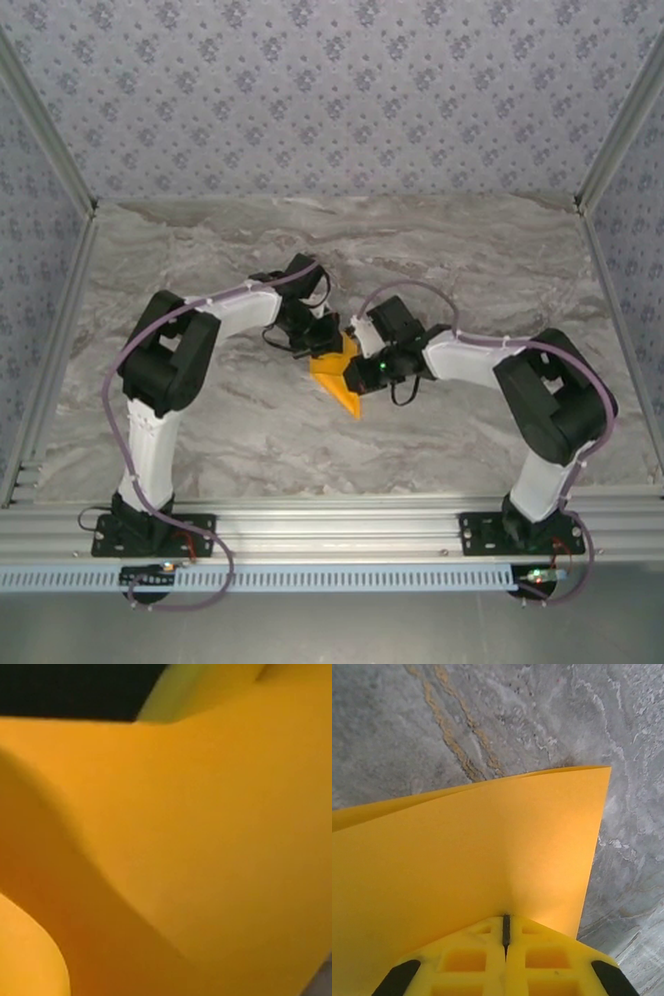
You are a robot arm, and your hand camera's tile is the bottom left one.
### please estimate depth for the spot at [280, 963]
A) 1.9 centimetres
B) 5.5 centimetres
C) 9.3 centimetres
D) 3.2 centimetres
C)

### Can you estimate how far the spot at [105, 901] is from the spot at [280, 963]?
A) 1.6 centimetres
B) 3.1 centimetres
B)

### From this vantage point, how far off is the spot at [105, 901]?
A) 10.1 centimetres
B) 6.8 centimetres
A)

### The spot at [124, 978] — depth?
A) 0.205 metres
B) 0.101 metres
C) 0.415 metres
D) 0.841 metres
B)

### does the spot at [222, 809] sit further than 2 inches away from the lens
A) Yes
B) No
A)

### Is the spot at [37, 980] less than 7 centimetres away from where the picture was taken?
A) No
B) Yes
A)

